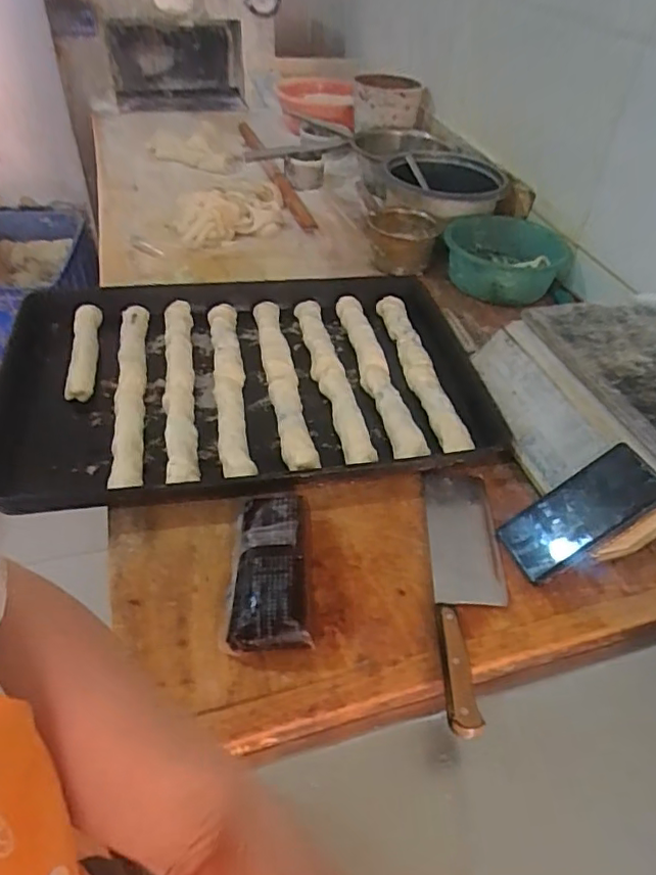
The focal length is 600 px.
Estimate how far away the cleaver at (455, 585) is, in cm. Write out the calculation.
Edge pixels: (453, 473), (481, 728)
True span ≈ 25.4 cm
Apparent span = √((481 - 453)² + (728 - 473)²) = 257 px
Depth = focal length × true span / apparent span = 600 × 25.4 / 257 = 59.3 cm
